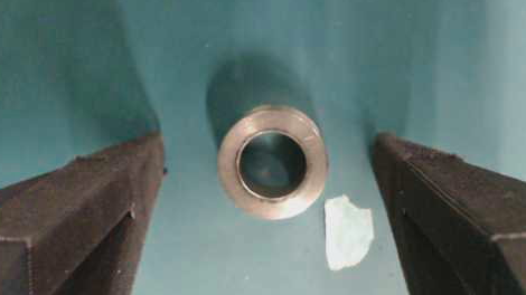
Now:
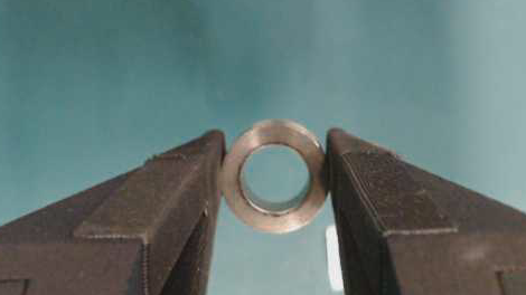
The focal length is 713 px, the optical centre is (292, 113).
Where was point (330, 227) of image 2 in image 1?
[325, 211]
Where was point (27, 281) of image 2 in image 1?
out of view
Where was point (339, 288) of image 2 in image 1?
[332, 278]
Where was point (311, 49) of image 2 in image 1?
[311, 10]
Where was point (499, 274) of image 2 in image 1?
on the gripper
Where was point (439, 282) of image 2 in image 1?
on the gripper
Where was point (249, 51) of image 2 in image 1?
[239, 10]
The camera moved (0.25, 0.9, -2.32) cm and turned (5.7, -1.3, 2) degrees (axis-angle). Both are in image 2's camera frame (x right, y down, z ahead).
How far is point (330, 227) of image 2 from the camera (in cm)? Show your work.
Same point in image 1: (325, 211)
Lens distortion: small
With the camera's turn undone = (325, 211) rotated by (-5.7, 1.3, -2) degrees = (347, 283)
Parallax in y = 283 - 227 = 56 px
Pixels from centre = 283 - 113 = 170 px
Depth = (focal length · move down - pixels from centre · move ahead) / parallax = (713 · 0.9 - 170 · (-2.32)) / 56 = (641.7 - (-394.4)) / 56 = 1036.1 / 56 = 18.5 cm
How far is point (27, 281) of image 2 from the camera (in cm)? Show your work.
Same point in image 1: out of view, so can't triangulate
Depth by eye ≈ 7.4 cm
